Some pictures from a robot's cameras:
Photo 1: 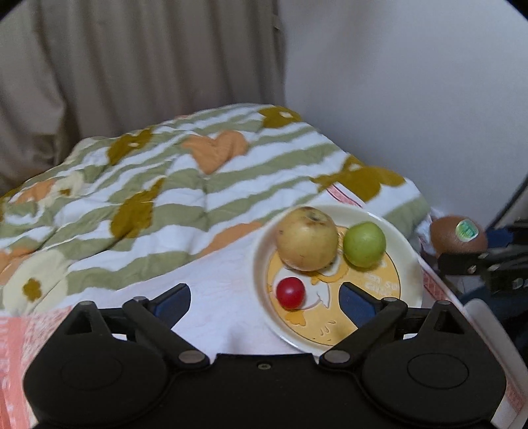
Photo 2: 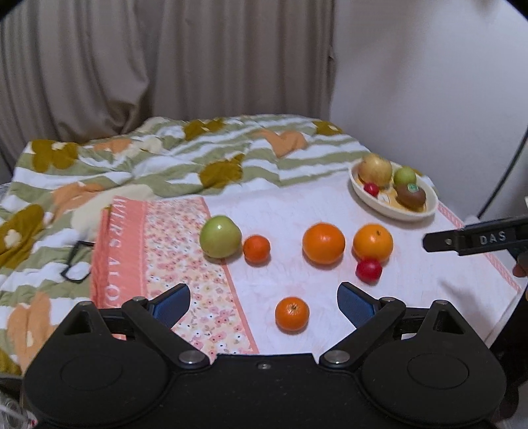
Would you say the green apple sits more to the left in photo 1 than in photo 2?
no

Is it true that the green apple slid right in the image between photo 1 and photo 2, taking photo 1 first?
no

